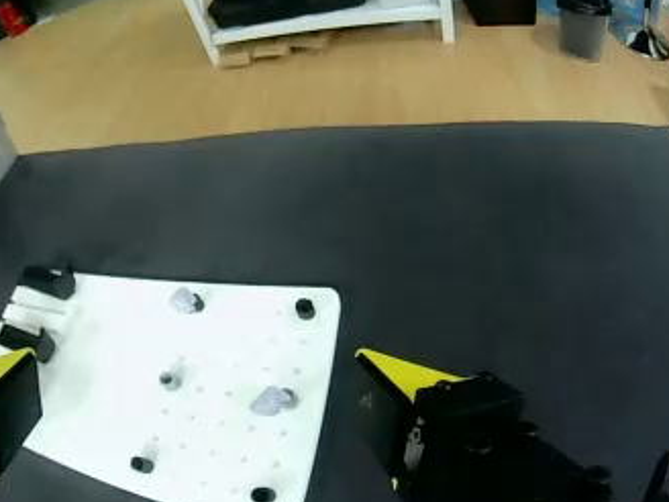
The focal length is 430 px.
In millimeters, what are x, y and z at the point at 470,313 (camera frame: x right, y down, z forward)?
(91, 41, 275)

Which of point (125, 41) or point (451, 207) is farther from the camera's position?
point (125, 41)

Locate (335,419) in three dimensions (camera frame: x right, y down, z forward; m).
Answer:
(0.005, 0.101, 0.249)

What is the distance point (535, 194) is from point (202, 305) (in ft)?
0.882

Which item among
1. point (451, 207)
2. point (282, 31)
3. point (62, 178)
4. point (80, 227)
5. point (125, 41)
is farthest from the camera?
point (125, 41)

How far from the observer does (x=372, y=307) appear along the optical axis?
0.289m

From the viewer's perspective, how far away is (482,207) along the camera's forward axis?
0.320m

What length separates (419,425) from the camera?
0.079 metres

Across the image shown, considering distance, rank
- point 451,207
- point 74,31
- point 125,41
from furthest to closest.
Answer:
point 74,31 → point 125,41 → point 451,207

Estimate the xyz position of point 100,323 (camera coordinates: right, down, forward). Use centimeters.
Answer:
(-17.8, 6.1, 29.9)

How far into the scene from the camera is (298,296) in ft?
0.968

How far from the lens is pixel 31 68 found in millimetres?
2583

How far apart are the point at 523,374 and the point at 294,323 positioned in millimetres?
155

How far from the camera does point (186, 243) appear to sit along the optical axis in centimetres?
34.2

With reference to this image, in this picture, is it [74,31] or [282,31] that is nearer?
[282,31]

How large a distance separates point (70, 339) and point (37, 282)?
0.063 m

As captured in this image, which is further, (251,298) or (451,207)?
(451,207)

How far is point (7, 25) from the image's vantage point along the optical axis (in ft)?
10.450

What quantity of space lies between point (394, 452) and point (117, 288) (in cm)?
29.8

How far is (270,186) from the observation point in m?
0.364

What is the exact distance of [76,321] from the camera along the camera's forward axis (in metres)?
0.302

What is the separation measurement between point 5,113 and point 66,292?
292.2 cm

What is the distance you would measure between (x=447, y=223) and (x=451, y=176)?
0.155ft
